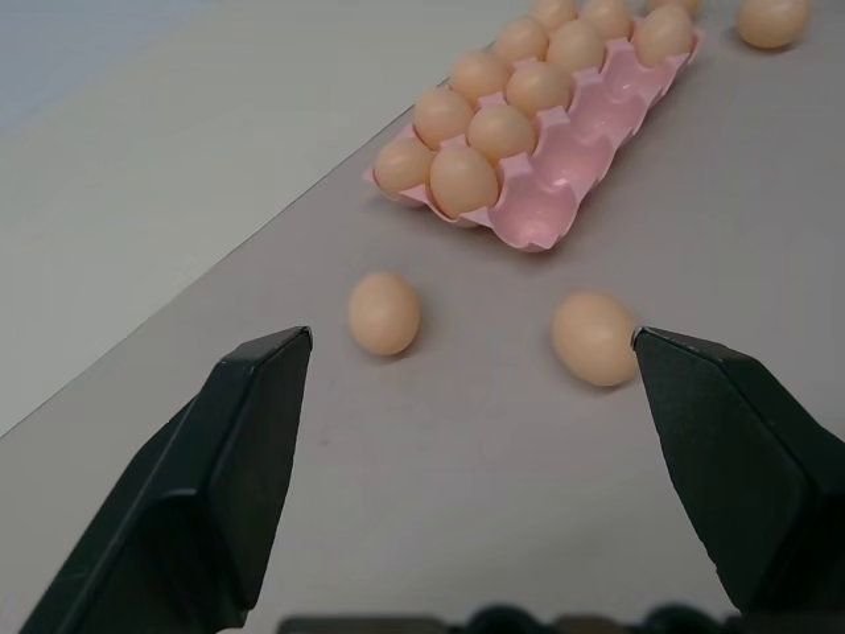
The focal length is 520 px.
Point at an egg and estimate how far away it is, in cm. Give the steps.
Location: (465, 185)
Endpoints: (451, 147), (472, 208)
Apparent size = sqrt((472 - 451)^2 + (208 - 147)^2) = 65 px
Physical size ≈ 3.9 cm
Depth = focal length * physical size / apparent size = 520 * 3.9 / 65 = 31.2 cm
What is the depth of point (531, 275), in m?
0.302
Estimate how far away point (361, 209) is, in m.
0.366
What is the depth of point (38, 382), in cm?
34.0
